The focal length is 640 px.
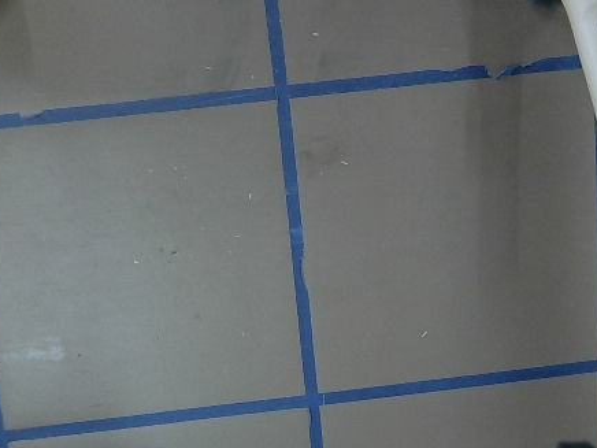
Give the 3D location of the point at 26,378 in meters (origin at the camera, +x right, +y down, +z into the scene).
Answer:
(-0.210, 0.119, 0.492)

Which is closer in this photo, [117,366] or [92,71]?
[92,71]

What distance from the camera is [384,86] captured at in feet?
1.539

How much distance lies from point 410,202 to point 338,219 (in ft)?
0.183

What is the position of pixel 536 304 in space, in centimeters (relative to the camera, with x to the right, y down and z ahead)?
(18.7, 6.4, 49.7)

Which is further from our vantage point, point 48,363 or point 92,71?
point 48,363

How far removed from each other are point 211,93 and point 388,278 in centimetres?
19.2

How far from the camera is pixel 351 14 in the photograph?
18.15 inches

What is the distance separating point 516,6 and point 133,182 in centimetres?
31.0

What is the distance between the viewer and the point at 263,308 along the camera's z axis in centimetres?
49.0

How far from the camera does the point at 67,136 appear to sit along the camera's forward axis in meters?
0.467

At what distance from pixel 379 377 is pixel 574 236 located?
7.38 inches

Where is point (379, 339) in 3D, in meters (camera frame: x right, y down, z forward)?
(0.064, 0.090, 0.497)

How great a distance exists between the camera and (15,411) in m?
0.496

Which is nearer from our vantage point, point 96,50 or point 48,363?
point 96,50

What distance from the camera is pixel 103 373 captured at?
493mm

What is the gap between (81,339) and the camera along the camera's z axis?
0.489 m

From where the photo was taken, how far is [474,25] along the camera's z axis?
1.526 feet

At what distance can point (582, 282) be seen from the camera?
49.6cm

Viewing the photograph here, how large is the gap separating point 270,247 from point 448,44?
7.86 inches

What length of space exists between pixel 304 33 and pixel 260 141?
0.276ft
